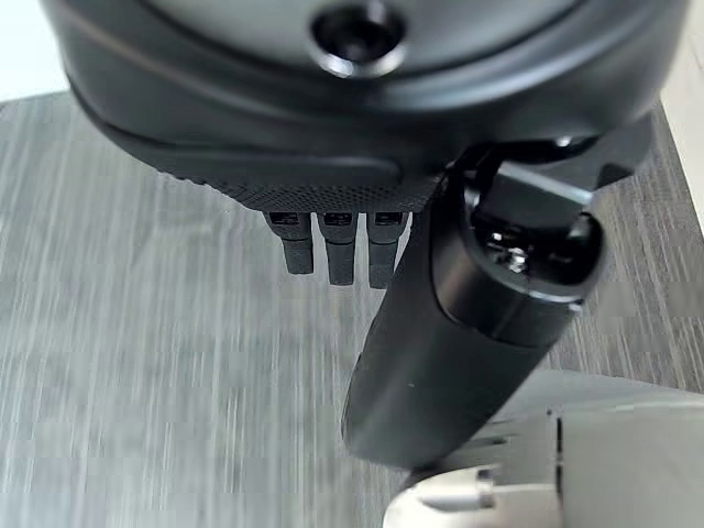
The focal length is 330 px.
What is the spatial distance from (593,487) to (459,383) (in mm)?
29

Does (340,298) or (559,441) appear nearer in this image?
(559,441)

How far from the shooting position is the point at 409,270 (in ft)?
0.218

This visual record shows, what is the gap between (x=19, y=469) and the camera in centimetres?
57.9

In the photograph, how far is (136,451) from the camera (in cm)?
57.2

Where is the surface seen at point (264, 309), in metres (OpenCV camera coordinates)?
(-0.191, 0.060, 0.613)

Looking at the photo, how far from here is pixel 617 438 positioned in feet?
0.189

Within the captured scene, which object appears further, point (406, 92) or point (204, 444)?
point (204, 444)

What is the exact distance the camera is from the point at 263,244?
0.646 metres

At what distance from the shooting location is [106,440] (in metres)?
0.580

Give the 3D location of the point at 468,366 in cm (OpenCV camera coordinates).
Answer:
(1.9, 1.7, 6.3)

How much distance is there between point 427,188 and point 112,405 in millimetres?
745

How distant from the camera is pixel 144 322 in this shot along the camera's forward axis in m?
0.624

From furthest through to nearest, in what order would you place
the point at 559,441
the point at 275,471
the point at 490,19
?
the point at 275,471, the point at 559,441, the point at 490,19

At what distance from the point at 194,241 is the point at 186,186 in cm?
12.8

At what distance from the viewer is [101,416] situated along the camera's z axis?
1.935ft

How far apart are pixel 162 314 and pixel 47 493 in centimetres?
35.7

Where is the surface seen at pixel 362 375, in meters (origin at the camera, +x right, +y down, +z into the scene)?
(-0.002, 0.026, 0.089)

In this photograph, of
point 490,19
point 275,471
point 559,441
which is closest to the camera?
point 490,19

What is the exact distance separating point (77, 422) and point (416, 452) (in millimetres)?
761

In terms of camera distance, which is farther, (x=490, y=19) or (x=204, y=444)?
(x=204, y=444)

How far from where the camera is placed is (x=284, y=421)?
56.6 centimetres

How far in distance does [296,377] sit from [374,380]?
0.535 meters
